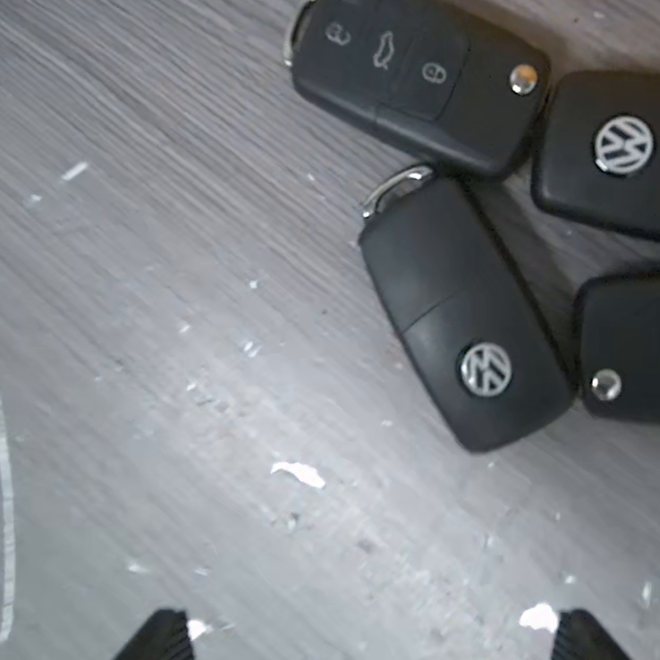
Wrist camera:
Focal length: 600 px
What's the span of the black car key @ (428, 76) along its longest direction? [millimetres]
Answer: Estimated 69 millimetres.
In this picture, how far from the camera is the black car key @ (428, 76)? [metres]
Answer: Estimated at 0.150 metres.
